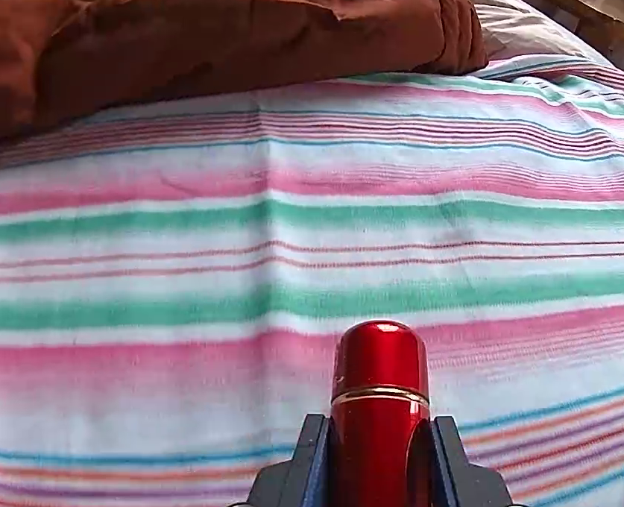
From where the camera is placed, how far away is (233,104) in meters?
0.245

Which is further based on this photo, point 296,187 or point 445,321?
point 296,187

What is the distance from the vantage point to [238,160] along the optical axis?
21.0 cm

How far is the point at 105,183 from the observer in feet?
0.633

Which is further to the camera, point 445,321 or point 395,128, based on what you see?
point 395,128

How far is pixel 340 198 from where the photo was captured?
19.8 cm

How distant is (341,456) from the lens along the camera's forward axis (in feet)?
0.332

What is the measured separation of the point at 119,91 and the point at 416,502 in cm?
23.6

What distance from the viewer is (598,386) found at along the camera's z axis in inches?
5.55

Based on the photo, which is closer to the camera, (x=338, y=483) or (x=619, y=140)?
(x=338, y=483)

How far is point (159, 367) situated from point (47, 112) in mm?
166

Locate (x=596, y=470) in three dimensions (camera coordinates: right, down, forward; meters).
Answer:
(0.093, 0.071, 0.117)

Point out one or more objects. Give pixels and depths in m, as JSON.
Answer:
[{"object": "rust-brown quilt", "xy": [246, 3], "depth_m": 0.226}, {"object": "red metallic canister", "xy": [380, 458], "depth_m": 0.098}]

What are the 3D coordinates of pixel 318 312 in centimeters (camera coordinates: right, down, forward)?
(0.2, 2.0, 15.4)

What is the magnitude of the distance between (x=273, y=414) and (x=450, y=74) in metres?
0.296

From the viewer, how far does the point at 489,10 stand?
40.7 centimetres

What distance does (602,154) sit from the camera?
25.4 cm

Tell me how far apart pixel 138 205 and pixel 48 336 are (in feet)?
0.226
